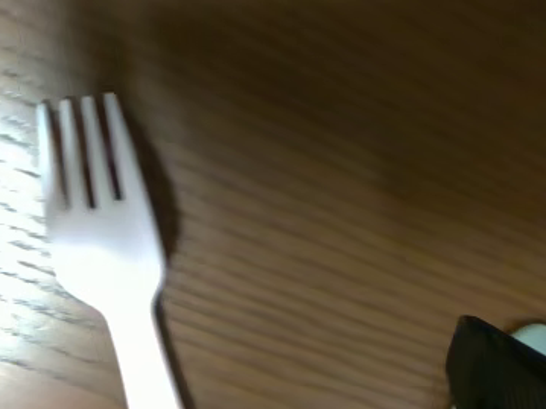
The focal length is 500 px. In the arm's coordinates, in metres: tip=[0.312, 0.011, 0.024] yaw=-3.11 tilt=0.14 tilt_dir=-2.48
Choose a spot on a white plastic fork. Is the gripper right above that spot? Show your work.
White plastic fork: at (108, 254)
Spot straight below the gripper: (191, 255)
Offset right in the image ≈ -0.021 m
Offset up in the image ≈ 0.006 m
Image right, in the arm's axes = (cos(yaw), sin(yaw)) = (cos(-3.11), sin(-3.11)) = (-1.000, -0.032)
Image up, in the arm's axes = (-sin(yaw), cos(yaw)) = (0.032, -1.000)
Move = offset right × image right + offset up × image up = -0.021 × (-1.000, -0.032) + 0.006 × (0.032, -1.000) = (0.021, -0.005) m
Target = tip + move = (0.312, 0.011) + (0.021, -0.005) = (0.333, 0.006) m
Length of the move = √(0.021² + (-0.005)²) = 0.022 m
Lined up (within 0.02 m)? 0.022 ≥ 0.02, so no
